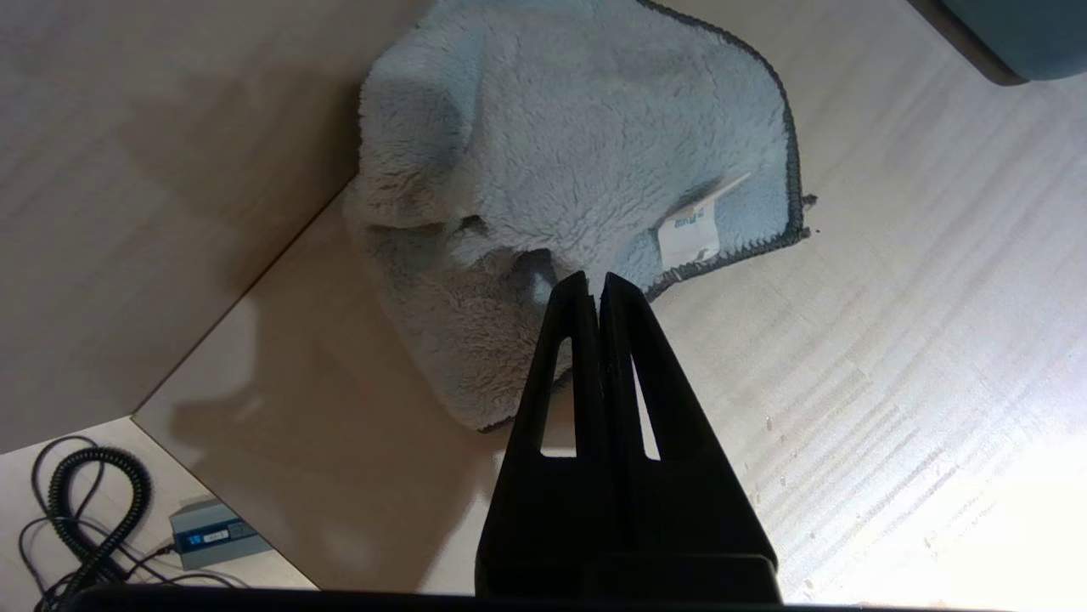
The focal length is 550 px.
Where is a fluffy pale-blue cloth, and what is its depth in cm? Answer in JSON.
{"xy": [561, 169], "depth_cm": 14.0}
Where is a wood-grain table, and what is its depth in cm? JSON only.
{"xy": [892, 357], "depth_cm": 20.7}
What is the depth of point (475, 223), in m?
0.155
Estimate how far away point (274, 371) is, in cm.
19.9
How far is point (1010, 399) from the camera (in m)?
0.209
